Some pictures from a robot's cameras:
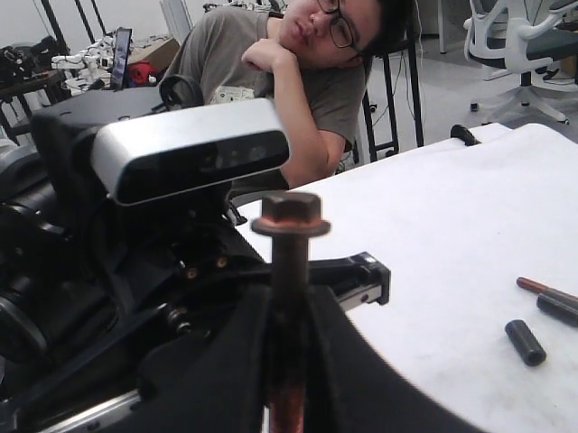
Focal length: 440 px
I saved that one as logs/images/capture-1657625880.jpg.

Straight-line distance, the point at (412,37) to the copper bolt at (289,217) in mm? 2119
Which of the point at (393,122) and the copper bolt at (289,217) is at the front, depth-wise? copper bolt at (289,217)
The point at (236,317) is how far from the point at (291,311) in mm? 19
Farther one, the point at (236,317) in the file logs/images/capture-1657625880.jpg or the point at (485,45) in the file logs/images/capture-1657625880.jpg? point at (485,45) in the file logs/images/capture-1657625880.jpg
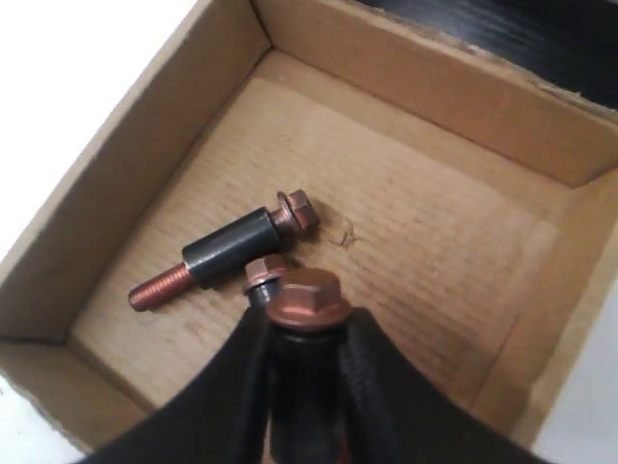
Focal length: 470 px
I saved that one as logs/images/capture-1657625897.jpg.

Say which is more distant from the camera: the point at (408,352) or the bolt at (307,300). point at (408,352)
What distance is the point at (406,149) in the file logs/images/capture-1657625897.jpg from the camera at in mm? 188
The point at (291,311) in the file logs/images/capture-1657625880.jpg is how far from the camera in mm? 110
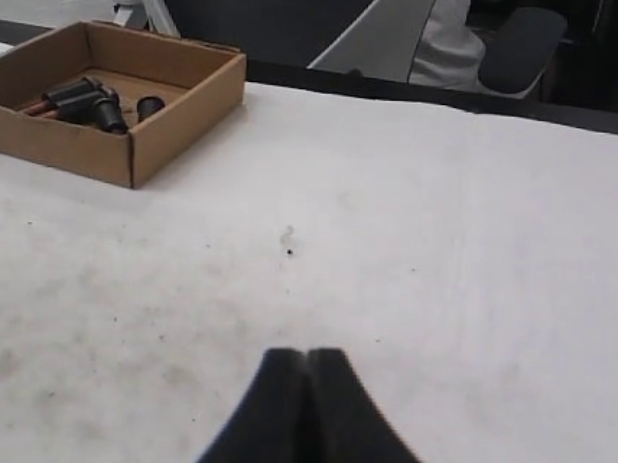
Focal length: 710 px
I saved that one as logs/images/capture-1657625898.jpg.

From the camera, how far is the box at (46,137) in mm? 452
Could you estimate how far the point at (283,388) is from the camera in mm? 100
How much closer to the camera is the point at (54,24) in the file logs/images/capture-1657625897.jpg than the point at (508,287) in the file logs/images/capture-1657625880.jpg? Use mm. 192
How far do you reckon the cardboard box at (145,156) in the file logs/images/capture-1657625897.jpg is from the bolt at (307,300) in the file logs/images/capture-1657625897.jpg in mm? 110
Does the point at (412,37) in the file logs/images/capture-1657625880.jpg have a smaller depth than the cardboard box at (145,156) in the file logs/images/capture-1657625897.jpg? nope
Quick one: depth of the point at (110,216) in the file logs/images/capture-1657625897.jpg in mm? 182
